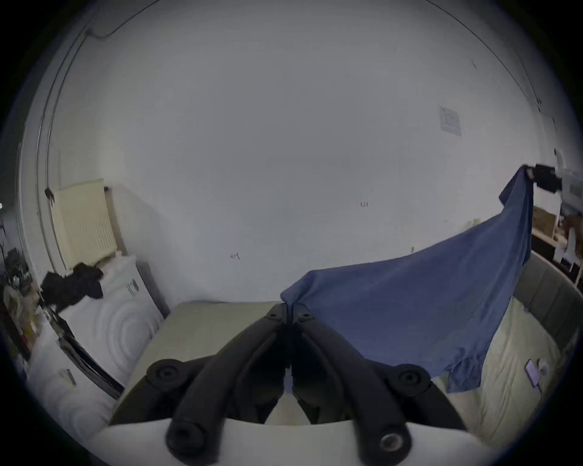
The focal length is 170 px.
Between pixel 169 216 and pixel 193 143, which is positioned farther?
pixel 169 216

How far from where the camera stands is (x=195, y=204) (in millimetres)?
725

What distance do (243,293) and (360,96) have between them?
115.6cm

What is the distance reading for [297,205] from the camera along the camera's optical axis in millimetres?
743

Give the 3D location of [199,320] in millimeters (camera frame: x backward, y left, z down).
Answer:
(-721, 471, 440)

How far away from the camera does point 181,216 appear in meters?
0.743

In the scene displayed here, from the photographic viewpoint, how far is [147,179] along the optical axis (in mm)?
668

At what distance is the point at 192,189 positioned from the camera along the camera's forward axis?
702mm

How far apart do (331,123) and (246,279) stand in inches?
33.45

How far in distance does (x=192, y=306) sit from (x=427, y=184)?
146.1cm

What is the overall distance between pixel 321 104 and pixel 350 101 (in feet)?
0.453

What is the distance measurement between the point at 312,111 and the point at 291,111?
89mm

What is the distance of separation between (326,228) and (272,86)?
692 millimetres

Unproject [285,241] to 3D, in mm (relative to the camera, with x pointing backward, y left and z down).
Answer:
(-796, 30, 38)

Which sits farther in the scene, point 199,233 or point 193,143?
point 199,233

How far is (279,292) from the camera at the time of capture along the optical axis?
88.4 centimetres

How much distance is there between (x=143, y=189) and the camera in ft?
2.241

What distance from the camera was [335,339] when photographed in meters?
0.069

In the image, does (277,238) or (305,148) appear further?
(277,238)

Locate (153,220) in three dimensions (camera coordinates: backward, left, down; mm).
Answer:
(-743, 757, -71)

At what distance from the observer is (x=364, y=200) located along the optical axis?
0.740m
